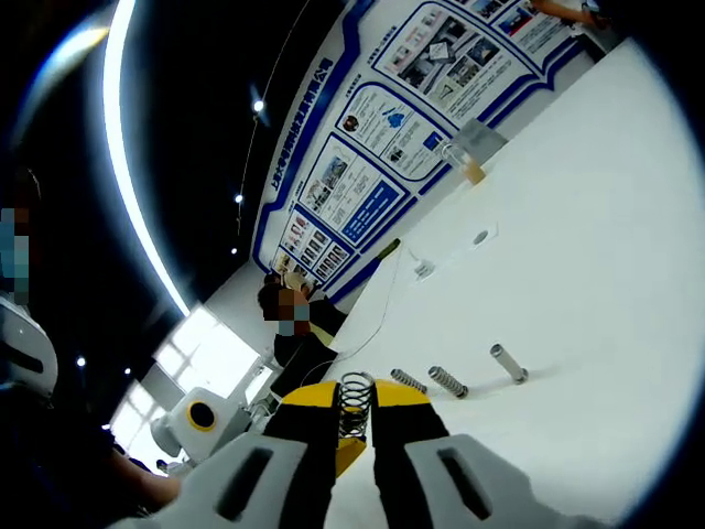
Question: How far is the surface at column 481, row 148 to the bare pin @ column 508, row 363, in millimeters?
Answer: 1702 mm

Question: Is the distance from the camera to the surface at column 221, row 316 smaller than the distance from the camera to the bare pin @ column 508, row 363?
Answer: nope

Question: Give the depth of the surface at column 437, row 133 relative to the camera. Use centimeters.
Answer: 172.3 cm

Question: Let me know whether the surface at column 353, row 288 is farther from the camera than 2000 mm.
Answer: yep

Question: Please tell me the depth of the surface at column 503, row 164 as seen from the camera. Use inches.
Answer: 23.1 in

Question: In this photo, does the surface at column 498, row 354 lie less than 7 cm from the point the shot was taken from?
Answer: nope

